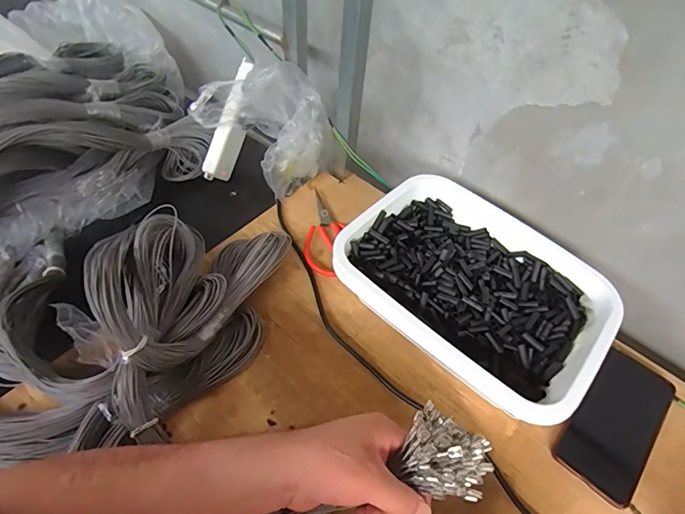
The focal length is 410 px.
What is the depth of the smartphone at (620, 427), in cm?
43.8
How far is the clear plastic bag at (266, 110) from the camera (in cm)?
62.5
